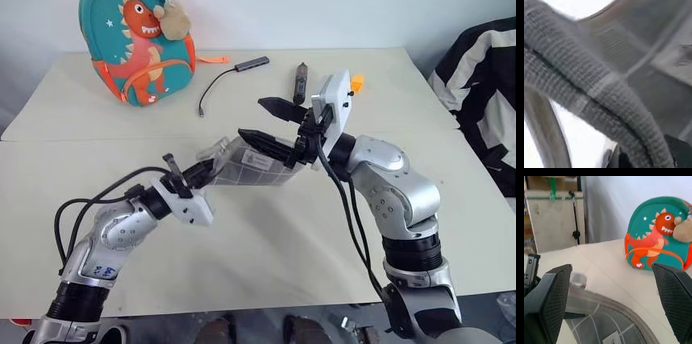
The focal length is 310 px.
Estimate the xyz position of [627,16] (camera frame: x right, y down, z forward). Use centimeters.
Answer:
(0.9, -3.1, 14.8)

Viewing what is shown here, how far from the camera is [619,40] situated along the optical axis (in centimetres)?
13.9

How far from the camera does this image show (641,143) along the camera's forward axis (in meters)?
0.062

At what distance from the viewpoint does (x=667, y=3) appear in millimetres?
153

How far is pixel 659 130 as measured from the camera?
6.5 cm

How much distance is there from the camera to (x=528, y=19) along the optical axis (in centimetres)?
6.3

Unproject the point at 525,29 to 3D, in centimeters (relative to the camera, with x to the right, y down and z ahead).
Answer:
(-1.6, -1.0, 6.3)

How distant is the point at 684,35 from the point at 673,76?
0.080ft

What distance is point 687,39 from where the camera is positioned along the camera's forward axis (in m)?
0.145

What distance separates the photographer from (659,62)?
137 millimetres

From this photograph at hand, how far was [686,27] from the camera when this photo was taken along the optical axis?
0.487ft

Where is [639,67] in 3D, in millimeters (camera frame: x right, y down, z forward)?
(14, -7, 135)

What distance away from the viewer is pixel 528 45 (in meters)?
0.063

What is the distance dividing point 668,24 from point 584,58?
94mm
